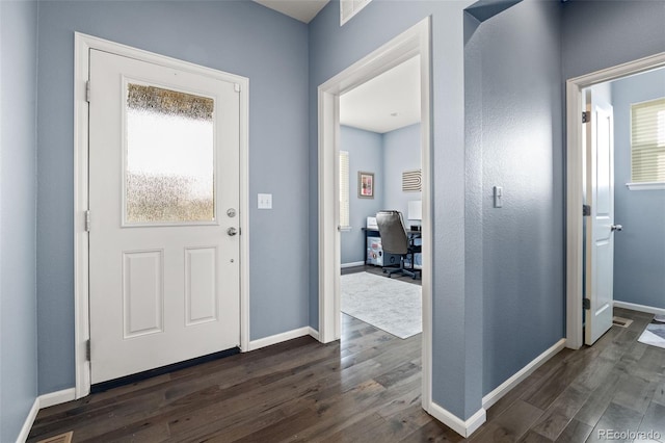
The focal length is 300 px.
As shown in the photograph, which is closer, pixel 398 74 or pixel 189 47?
pixel 189 47

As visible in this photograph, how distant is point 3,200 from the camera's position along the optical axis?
1219 millimetres

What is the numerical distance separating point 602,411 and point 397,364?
3.61 feet

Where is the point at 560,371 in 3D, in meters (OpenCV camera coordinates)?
(1.51, 0.99, 2.00)

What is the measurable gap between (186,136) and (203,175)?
0.28 m

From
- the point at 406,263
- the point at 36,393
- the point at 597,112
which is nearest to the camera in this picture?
the point at 36,393

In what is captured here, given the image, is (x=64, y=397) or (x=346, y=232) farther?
(x=346, y=232)

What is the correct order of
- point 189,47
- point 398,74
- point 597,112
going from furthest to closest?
point 398,74
point 597,112
point 189,47

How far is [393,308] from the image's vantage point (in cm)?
333

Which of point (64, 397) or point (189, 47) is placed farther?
point (189, 47)

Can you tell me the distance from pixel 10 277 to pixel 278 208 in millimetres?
1548

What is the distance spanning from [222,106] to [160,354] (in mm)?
1754

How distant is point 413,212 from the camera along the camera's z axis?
18.4 ft

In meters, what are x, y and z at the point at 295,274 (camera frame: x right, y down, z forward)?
(-0.31, 0.45, 2.56)

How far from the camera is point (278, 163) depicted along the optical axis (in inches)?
96.7

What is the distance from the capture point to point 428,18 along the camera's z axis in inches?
60.1

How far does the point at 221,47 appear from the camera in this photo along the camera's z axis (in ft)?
7.22

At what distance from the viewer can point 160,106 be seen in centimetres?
198

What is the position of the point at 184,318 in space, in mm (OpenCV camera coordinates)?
(-1015, 666, 2066)

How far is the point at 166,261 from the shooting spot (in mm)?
1993

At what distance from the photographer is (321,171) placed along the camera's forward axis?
2.46 m

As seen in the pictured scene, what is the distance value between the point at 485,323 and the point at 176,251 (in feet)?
6.43

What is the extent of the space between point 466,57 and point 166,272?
2115 millimetres
